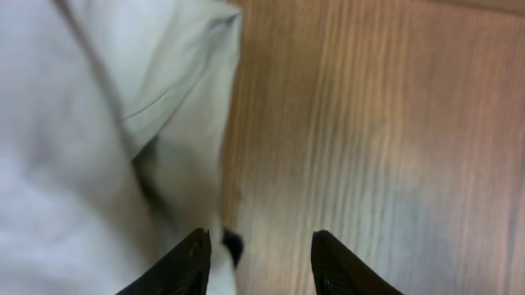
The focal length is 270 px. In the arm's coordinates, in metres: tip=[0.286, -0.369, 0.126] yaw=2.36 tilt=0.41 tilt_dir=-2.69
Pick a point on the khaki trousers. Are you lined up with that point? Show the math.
Khaki trousers: at (74, 147)
Spot straight below the gripper: (238, 181)
Offset right in the image ≈ -0.124 m
Offset up in the image ≈ 0.028 m
Image right, in the arm's axes = (cos(yaw), sin(yaw)) = (cos(2.36), sin(2.36)) = (-0.710, 0.704)
Image up, in the arm's axes = (-sin(yaw), cos(yaw)) = (-0.704, -0.710)
Move = offset right · image right + offset up · image up = -0.124 · (-0.710, 0.704) + 0.028 · (-0.704, -0.710) = (0.068, -0.107) m
Goal = tip + move = (0.286, -0.369) + (0.068, -0.107) = (0.354, -0.476) m
Length of the move = √(0.068² + (-0.107)²) = 0.127 m
Lined up (within 0.02 m)? 0.127 ≥ 0.02, so no
